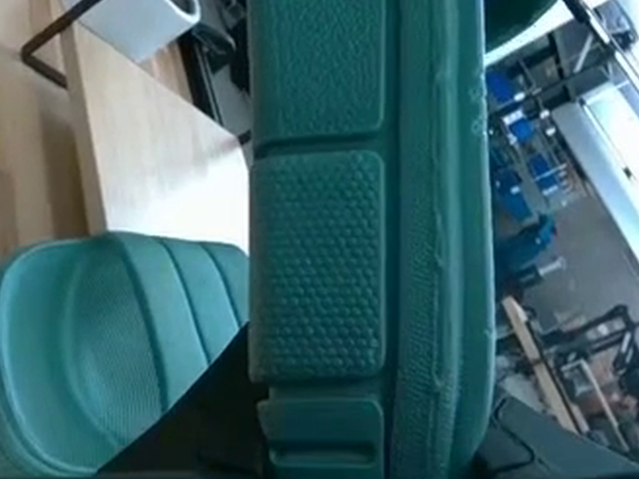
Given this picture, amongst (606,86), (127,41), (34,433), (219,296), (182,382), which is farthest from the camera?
(606,86)

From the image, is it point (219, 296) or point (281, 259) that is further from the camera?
point (219, 296)

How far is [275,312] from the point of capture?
2.71 inches

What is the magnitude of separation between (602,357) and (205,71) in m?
3.00

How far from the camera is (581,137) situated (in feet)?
13.68

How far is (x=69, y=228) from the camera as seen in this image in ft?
1.22

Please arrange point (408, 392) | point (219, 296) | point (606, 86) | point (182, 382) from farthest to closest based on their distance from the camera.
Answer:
point (606, 86) → point (219, 296) → point (182, 382) → point (408, 392)

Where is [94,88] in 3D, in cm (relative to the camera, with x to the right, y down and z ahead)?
(-13.8, -9.3, 38.1)

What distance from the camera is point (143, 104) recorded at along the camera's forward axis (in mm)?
432

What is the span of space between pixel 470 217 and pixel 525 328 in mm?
3001

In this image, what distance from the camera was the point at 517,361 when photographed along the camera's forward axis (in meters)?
3.02

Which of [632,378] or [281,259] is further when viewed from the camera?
[632,378]

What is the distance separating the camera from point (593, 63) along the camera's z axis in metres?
4.18

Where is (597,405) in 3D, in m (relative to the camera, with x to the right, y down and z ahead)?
(1.282, 0.770, 3.029)

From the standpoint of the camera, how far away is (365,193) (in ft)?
0.23

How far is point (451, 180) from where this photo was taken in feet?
0.23

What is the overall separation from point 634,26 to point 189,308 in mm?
4642

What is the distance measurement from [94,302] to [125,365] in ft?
0.09

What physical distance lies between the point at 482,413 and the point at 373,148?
30 mm

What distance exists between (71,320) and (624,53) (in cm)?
461.1

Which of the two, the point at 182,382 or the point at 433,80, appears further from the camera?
the point at 182,382

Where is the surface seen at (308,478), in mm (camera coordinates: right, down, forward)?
(-1, 25, 67)

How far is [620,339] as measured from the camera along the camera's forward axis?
325.1 cm
